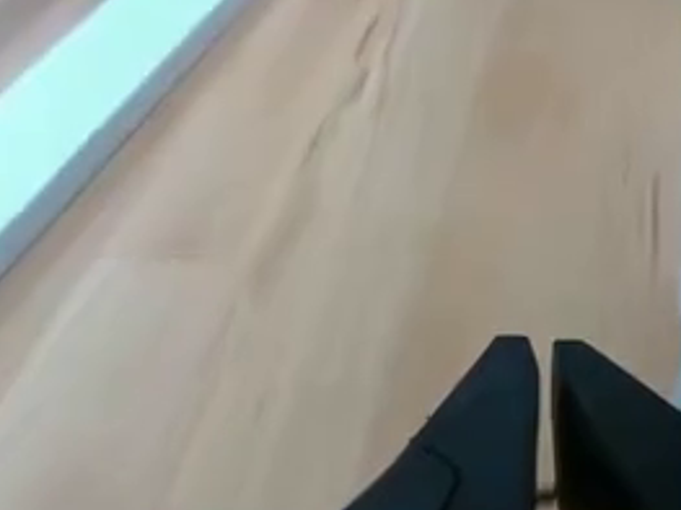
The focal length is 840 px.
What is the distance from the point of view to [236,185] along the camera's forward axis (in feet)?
0.757

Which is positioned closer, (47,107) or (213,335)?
(213,335)

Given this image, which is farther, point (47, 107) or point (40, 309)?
point (47, 107)

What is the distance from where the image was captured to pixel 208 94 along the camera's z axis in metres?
0.266

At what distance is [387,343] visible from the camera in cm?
17.9

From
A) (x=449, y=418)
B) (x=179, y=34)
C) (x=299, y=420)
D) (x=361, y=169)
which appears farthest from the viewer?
(x=179, y=34)

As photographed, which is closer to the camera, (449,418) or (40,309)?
(449,418)

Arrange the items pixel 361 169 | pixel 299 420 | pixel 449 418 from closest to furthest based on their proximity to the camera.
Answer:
pixel 449 418
pixel 299 420
pixel 361 169

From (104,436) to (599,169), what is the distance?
126mm

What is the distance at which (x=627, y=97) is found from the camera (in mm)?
217

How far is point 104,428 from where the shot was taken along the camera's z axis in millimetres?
183

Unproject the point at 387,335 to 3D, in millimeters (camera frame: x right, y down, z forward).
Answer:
(11, 17, 181)

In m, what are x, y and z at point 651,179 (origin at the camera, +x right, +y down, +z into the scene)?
(0.075, -0.018, 0.193)

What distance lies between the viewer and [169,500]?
166 millimetres

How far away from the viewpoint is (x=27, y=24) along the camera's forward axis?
332mm

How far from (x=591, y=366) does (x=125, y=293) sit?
0.471ft

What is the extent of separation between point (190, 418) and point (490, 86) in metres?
0.122

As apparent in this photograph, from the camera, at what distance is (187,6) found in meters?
0.304

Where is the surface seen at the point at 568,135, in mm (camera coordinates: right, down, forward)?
(59, -31, 212)

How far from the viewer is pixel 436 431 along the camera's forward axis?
7.6 centimetres

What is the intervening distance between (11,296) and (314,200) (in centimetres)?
7.7

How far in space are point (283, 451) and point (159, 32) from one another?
178 mm
